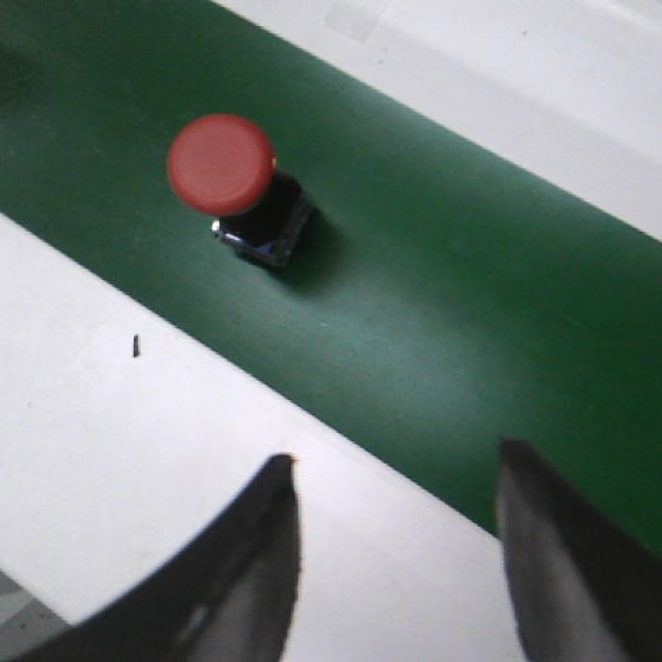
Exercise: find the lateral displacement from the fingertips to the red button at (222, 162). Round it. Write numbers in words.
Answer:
six centimetres to the left
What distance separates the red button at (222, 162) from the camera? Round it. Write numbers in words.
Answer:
twenty-three centimetres
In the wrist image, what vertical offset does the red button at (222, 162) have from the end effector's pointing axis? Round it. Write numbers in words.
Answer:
four centimetres up
